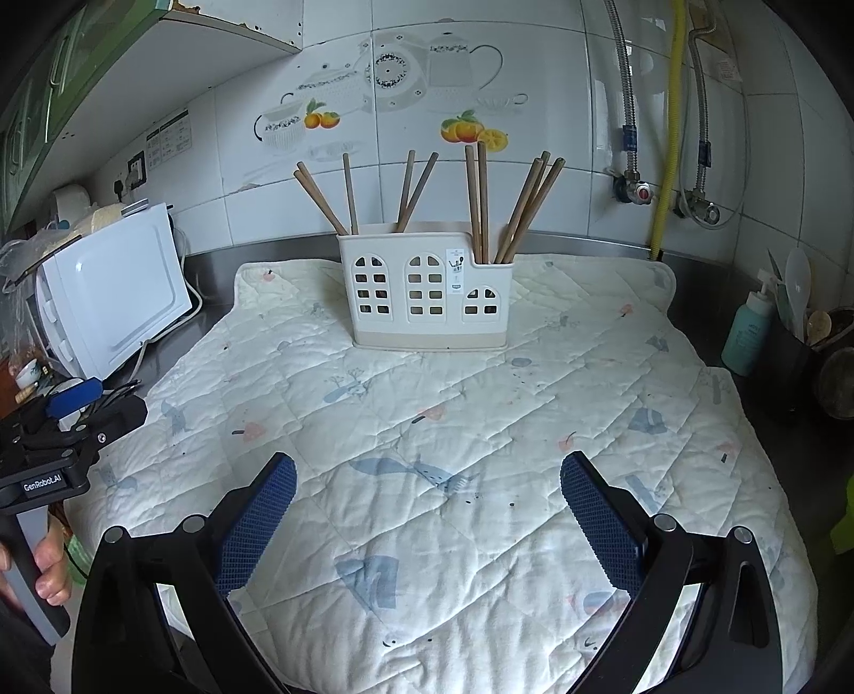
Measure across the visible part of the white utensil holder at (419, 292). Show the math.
Actual size ≈ 18.6 cm
Edge pixels: (346, 287), (510, 284)
Size in pixels = √((510 - 346)² + (287 - 284)²) = 164 px
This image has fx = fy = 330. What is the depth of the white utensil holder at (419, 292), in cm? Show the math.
Distance = focal length · actual size / size in pixels = 330 · 18.6 / 164 = 37.4 cm
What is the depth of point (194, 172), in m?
0.467
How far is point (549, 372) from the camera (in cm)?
34.4
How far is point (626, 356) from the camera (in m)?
0.361
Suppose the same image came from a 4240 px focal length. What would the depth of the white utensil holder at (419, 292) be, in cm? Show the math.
Distance = focal length · actual size / size in pixels = 4240 · 18.6 / 164 = 480.9 cm
